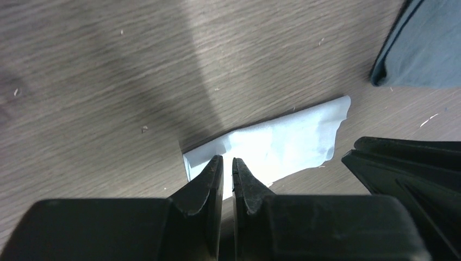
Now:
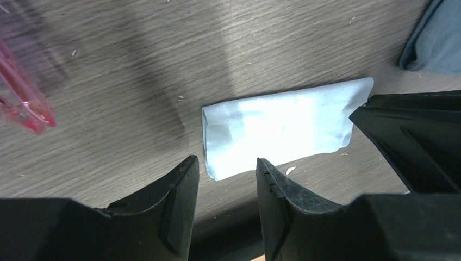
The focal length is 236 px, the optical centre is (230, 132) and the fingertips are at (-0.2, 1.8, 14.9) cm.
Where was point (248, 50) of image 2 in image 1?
[215, 76]
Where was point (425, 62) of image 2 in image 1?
[395, 78]
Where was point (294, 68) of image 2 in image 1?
[265, 90]
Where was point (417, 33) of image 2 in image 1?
[386, 51]
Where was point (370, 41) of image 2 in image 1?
[341, 60]
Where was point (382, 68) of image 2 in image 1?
[354, 84]
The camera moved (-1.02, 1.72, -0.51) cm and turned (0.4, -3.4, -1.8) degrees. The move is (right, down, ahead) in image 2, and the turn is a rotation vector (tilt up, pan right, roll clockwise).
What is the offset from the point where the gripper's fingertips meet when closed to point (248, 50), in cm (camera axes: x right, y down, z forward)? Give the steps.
In image 1: (215, 76)
Lens distortion: small
Corrected for the turn = (215, 76) rotated by (-0.4, 3.4, 1.8) degrees = (231, 78)
Parallax in y = 78 - 50 = 28 px
Pixels from centre = 78 - 132 = -54 px
Depth = (focal length * move down - pixels from centre * move ahead) / parallax = (236 * 1.72 - (-54) * (-0.51)) / 28 = (405.92 - 27.54) / 28 = 378.38 / 28 = 13.5 cm
Right of the camera = (x - centre x) * depth / focal length = (248 - 230) * 13.5 / 236 = 1.0 cm
Down from the camera = (y - centre y) * depth / focal length = (50 - 132) * 13.5 / 236 = -4.7 cm
From the fingertips = (right, down, depth) - fingertips = (1.0, -4.7, 13.5) - (-0.2, 1.8, 14.9) = (1.2, -6.5, -1.4) cm
Would closing now pinch that exact spot? no
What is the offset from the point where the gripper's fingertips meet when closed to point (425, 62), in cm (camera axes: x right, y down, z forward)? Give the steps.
In image 1: (395, 78)
Lens distortion: small
Corrected for the turn = (395, 78) rotated by (-0.4, 3.4, 1.8) degrees = (418, 83)
Parallax in y = 83 - 62 = 21 px
Pixels from centre = 83 - 132 = -49 px
Depth = (focal length * move down - pixels from centre * move ahead) / parallax = (236 * 1.72 - (-49) * (-0.51)) / 21 = (405.92 - 24.99) / 21 = 380.93 / 21 = 18.1 cm
Right of the camera ≈ 15.2 cm
Down from the camera ≈ -5.4 cm
From the fingertips = (right, down, depth) - fingertips = (15.2, -5.4, 18.1) - (-0.2, 1.8, 14.9) = (15.4, -7.2, 3.2) cm
Would closing now pinch that exact spot? no
